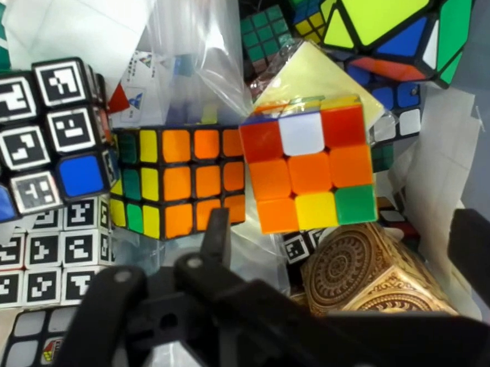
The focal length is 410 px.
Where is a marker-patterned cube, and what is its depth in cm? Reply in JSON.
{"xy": [17, 139], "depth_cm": 15.2}
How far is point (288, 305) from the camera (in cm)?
9.0
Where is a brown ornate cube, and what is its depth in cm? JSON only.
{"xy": [354, 266], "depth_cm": 22.8}
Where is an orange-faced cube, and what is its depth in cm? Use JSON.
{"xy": [311, 175], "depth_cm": 18.7}
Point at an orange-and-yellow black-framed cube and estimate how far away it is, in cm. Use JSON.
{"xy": [184, 177], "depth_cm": 19.4}
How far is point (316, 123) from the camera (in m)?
0.18
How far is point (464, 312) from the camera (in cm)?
23.4
